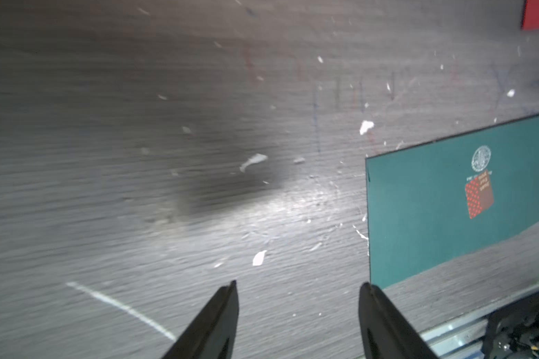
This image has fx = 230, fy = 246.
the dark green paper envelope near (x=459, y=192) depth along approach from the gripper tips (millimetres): 101
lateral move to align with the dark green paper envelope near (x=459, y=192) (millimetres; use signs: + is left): -137
